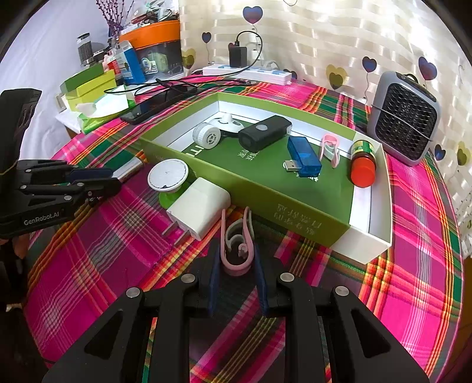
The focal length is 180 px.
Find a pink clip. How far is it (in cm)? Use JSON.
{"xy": [236, 250], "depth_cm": 12.0}
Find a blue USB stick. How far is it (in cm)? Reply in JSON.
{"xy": [304, 158], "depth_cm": 16.4}
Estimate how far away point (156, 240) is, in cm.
13.1
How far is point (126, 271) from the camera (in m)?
0.11
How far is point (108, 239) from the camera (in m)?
0.13
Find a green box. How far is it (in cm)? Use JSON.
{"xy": [236, 188], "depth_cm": 13.2}
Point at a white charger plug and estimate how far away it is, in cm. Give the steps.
Location: (201, 209)
Edge pixels: (178, 197), (211, 227)
Size in pixels = sqrt((211 - 178)^2 + (227 - 197)^2) = 45 px
Physical size: about 3.3 cm
Depth = focal length * physical size / size in pixels = 180 * 3.3 / 45 = 13.2 cm
